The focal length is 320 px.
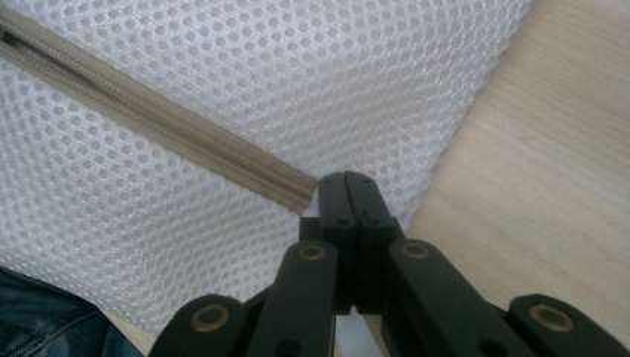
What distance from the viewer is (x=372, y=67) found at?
0.112 meters

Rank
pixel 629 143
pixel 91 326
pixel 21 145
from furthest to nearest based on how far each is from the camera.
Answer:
pixel 91 326, pixel 21 145, pixel 629 143

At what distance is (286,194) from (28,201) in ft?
0.320

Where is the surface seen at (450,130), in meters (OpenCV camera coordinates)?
(0.047, -0.016, 0.111)

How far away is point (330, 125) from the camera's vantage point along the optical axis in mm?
112

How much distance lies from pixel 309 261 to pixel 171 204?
0.074 m

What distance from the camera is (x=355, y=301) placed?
7.4 centimetres

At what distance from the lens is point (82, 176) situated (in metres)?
0.116

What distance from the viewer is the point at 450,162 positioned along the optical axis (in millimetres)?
109

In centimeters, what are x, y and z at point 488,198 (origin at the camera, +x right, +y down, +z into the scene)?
(5.7, 0.7, 10.5)

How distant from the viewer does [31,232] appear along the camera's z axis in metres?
0.119

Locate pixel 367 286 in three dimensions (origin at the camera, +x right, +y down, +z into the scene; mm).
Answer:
(12, 25, 73)

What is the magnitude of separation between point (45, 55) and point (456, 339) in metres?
0.140

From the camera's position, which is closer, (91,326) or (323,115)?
(323,115)

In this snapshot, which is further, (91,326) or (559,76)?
(91,326)

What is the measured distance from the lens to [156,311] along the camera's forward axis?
0.119 m

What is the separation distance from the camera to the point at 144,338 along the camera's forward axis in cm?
12.5

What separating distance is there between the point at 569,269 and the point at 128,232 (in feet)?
0.487

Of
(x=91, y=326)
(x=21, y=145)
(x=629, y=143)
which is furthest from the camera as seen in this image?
(x=91, y=326)

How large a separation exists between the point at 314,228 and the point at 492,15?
0.303 feet

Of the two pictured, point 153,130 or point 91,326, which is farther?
point 91,326

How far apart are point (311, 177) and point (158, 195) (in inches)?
2.27

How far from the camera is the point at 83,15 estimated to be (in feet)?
0.375
